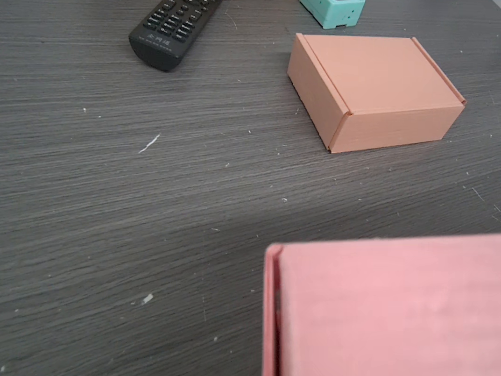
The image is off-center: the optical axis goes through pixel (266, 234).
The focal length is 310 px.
Q1. In cm, what is the displacement from the camera's optical center to the black remote? Use the axes x right, y down, z forward.
A1. -10.3, -15.5, 27.6

